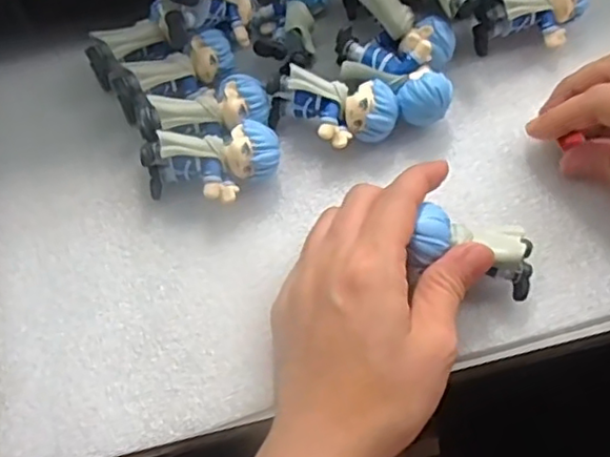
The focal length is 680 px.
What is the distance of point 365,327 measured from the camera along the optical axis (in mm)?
243

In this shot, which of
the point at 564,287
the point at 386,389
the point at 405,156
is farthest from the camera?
the point at 405,156

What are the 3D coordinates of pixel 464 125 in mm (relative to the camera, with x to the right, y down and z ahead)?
(81, -52, 341)

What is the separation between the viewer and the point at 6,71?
0.364 m

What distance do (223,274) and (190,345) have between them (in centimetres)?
3.5

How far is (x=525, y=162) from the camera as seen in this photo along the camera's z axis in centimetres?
33.0

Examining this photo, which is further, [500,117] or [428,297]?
[500,117]

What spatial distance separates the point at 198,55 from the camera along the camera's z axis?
336 millimetres

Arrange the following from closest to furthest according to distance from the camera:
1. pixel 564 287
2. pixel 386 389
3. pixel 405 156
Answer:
pixel 386 389 < pixel 564 287 < pixel 405 156

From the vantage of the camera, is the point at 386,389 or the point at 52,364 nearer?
the point at 386,389

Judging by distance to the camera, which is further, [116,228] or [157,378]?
[116,228]

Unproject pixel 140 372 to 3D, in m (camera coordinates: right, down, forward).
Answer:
(-0.071, 0.062, 0.290)

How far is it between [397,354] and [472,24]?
0.199m

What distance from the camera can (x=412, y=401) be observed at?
240 millimetres

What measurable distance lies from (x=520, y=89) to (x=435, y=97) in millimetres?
59

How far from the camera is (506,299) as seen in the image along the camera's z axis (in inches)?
11.73

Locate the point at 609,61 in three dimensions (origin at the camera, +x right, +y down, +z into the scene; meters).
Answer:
(0.136, -0.075, 0.300)

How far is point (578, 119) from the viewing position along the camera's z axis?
0.975 ft

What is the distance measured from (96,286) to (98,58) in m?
0.117

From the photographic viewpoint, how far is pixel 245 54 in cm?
34.6

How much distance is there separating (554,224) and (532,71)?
3.51 inches

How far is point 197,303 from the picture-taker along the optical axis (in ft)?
1.001

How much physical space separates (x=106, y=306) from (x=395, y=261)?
13.5cm
